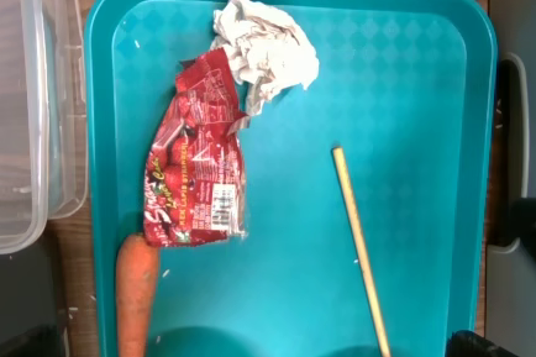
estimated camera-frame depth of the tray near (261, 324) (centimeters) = 32.5
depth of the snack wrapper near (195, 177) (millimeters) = 280
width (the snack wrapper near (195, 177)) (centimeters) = 6.1
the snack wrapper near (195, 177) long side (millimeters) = 125
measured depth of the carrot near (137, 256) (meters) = 0.277
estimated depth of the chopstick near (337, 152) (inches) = 12.2
